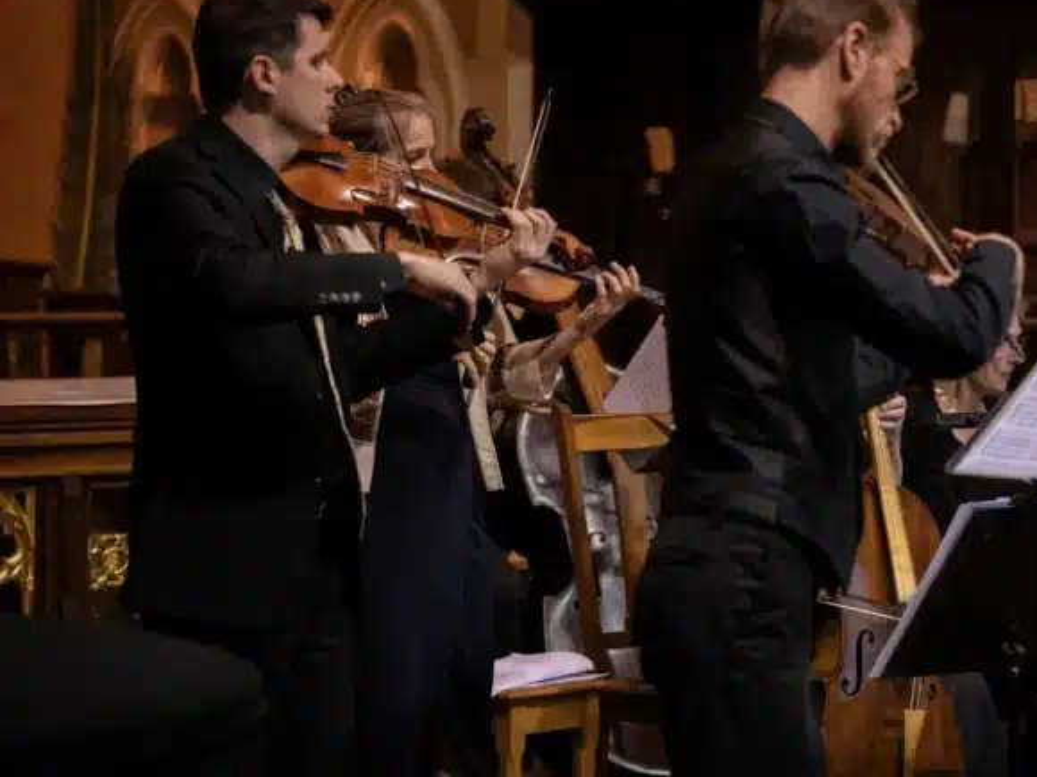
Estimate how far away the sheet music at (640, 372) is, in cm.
658.7
